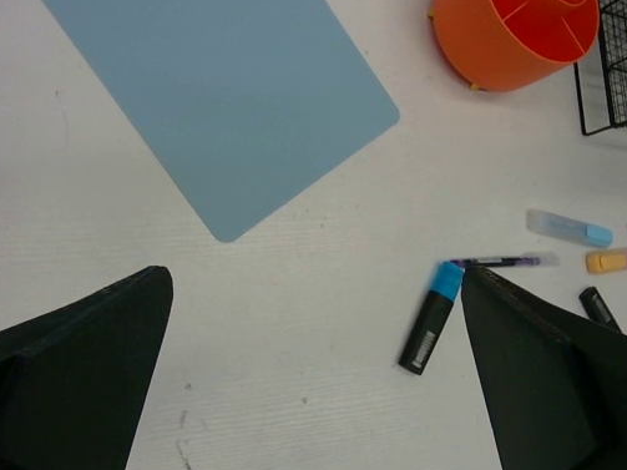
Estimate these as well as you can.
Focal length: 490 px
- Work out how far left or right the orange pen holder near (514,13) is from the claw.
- Roughly 0.172 m right.
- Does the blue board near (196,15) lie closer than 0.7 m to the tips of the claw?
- yes
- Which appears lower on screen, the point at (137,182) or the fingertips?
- The fingertips are lower in the photo.
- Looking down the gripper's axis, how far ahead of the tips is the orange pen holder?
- Roughly 0.348 m ahead of the tips.
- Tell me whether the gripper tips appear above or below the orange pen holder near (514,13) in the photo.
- The gripper tips appear below the orange pen holder near (514,13) in the photo.
